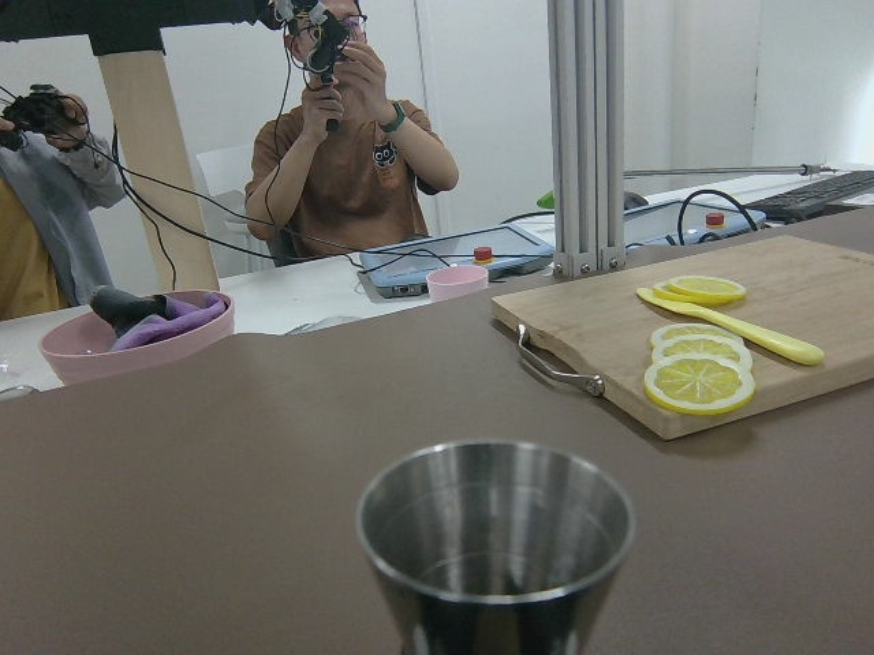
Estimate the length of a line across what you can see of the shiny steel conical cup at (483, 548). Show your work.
Real span ~ 7.8 cm
Opposite edges: (365, 548), (628, 548)
Span in the image = 628 - 365 = 263 px
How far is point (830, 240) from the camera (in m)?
0.659
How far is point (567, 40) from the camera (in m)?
0.551
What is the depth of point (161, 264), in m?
1.058
